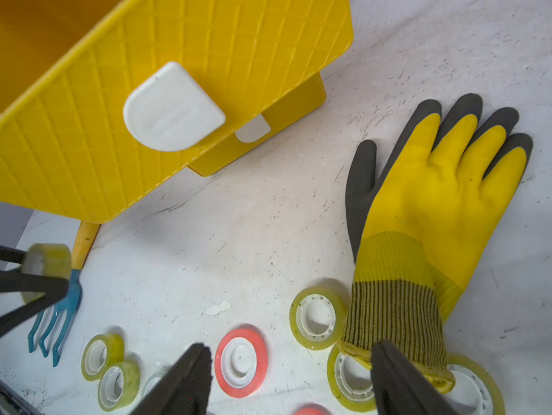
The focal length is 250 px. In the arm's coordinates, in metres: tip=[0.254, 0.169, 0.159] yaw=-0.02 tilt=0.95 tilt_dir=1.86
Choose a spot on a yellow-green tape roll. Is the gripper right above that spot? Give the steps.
Yellow-green tape roll: pixel (319, 312)
Spot straight below the gripper: (341, 346)
Error right in the image ≈ -0.030 m
Error up in the image ≈ 0.024 m
Image right, in the arm's axes = (cos(yaw), sin(yaw)) = (cos(-0.02), sin(-0.02)) = (1.000, -0.020)
Image up, in the arm's axes = (-sin(yaw), cos(yaw)) = (0.020, 1.000)
Move = error right · image right + error up · image up = -0.030 · (1.000, -0.020) + 0.024 · (0.020, 1.000) = (-0.030, 0.025) m
Target = tip + move = (0.254, 0.169) + (-0.030, 0.025) = (0.224, 0.194) m
Distance to move = √((-0.030)² + 0.025²) = 0.039 m
Lined up (within 0.02 m)? 0.039 ≥ 0.02, so no
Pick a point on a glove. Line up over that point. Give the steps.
Glove: pixel (422, 217)
Spot straight below the gripper: (341, 346)
Error right in the image ≈ 0.065 m
Error up in the image ≈ 0.084 m
Image right, in the arm's axes = (cos(yaw), sin(yaw)) = (cos(-0.02), sin(-0.02)) = (1.000, -0.020)
Image up, in the arm's axes = (-sin(yaw), cos(yaw)) = (0.020, 1.000)
Move = error right · image right + error up · image up = 0.065 · (1.000, -0.020) + 0.084 · (0.020, 1.000) = (0.067, 0.083) m
Target = tip + move = (0.254, 0.169) + (0.067, 0.083) = (0.321, 0.252) m
Distance to move = √(0.067² + 0.083²) = 0.107 m
Lined up before moving (within 0.02 m)? 0.107 ≥ 0.02, so no
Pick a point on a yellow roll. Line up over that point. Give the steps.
Yellow roll: pixel (120, 380)
Spot straight below the gripper: (341, 346)
Error right in the image ≈ -0.270 m
Error up in the image ≈ -0.040 m
Image right, in the arm's axes = (cos(yaw), sin(yaw)) = (cos(-0.02), sin(-0.02)) = (1.000, -0.020)
Image up, in the arm's axes = (-sin(yaw), cos(yaw)) = (0.020, 1.000)
Move = error right · image right + error up · image up = -0.270 · (1.000, -0.020) + (-0.040) · (0.020, 1.000) = (-0.271, -0.035) m
Target = tip + move = (0.254, 0.169) + (-0.271, -0.035) = (-0.017, 0.134) m
Distance to move = √((-0.271)² + (-0.035)²) = 0.273 m
Lined up before moving (within 0.02 m)? 0.273 ≥ 0.02, so no
